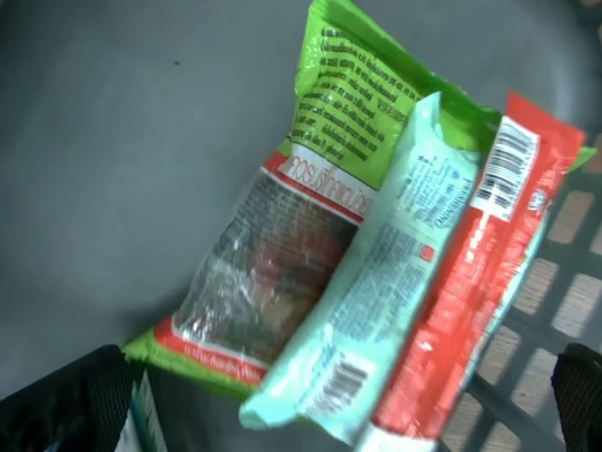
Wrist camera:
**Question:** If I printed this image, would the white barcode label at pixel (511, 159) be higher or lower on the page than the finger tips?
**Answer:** Higher.

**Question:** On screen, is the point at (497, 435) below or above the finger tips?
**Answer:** Below.

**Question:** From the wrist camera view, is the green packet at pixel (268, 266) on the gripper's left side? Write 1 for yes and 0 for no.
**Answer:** 1

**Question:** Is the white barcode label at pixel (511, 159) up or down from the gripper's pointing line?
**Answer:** Up.

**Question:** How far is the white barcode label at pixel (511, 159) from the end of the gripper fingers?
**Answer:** Around 9.3 cm.

